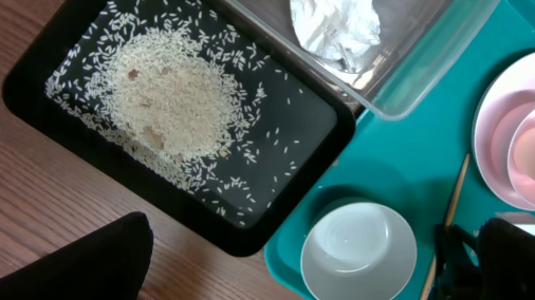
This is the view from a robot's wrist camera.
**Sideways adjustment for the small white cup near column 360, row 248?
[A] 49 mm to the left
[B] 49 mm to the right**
[B] 49 mm to the right

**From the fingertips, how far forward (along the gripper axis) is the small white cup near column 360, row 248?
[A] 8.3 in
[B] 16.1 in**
[A] 8.3 in

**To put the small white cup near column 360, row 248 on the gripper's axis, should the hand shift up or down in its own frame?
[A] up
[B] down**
[B] down

